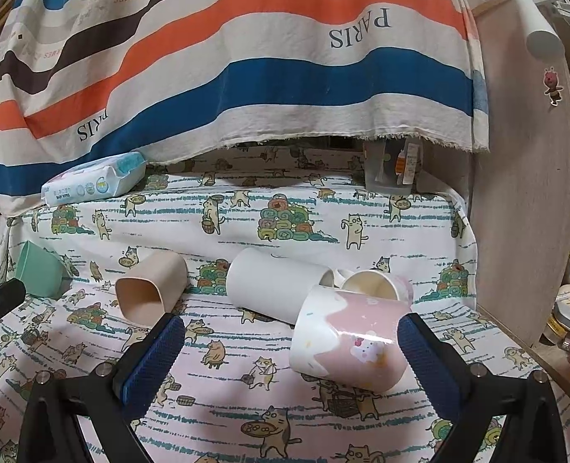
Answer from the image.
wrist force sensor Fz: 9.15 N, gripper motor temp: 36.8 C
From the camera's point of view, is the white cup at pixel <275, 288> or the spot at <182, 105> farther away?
the spot at <182, 105>
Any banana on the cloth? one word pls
No
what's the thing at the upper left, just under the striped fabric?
A white and light-blue soft package
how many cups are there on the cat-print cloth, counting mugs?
Five cups
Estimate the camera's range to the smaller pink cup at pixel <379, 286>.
28.0 centimetres
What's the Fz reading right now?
The wrist force sensor reads 9.15 N on Fz.
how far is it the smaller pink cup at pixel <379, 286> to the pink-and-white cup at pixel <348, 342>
12.6 centimetres
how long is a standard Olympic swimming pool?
50 meters
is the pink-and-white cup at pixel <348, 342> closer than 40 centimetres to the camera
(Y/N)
Y
